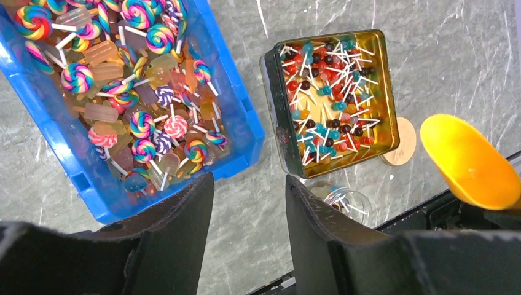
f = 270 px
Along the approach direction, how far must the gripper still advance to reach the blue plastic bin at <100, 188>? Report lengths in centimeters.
Looks like 2.4 cm.
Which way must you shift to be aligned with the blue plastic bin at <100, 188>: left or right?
Confirmed: left.
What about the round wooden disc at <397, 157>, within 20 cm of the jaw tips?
No
